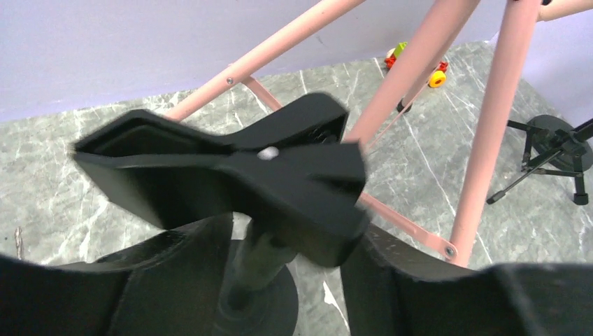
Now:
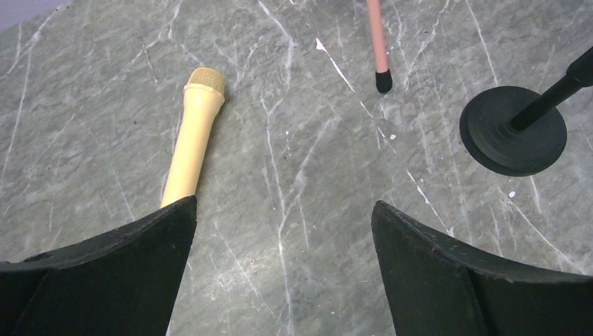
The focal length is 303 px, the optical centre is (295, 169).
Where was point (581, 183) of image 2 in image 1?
out of view
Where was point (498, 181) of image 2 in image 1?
out of view
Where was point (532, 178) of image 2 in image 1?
out of view
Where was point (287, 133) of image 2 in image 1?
out of view
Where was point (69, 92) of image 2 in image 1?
out of view
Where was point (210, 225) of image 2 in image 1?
out of view
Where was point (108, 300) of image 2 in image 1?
on the gripper
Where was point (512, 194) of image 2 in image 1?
out of view
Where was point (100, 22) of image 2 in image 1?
out of view
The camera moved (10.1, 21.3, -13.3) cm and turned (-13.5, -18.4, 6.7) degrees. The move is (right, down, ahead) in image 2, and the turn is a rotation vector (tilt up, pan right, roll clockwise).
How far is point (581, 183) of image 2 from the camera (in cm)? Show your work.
In image 1: out of view, so can't triangulate
Estimated depth ≈ 32.7 cm
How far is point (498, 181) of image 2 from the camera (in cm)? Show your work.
In image 1: out of view, so can't triangulate
Estimated depth ≈ 33.5 cm
